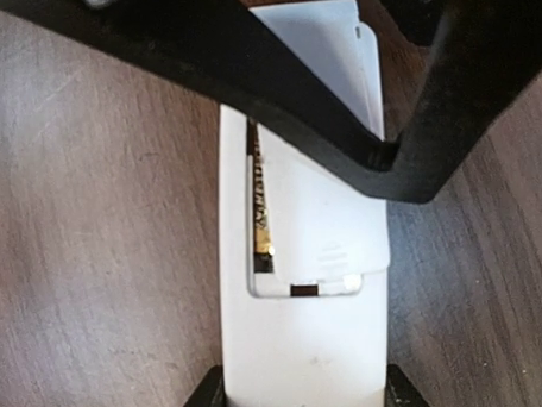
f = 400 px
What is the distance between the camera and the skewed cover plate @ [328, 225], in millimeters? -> about 79 millimeters
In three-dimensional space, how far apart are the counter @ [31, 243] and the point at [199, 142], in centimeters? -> about 5.7 centimeters
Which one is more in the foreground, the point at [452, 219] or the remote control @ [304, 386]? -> the remote control @ [304, 386]
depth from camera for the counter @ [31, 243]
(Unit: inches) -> about 4.0 inches
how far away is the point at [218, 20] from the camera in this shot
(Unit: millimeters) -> about 48 millimeters
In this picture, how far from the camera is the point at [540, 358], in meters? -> about 0.100 meters
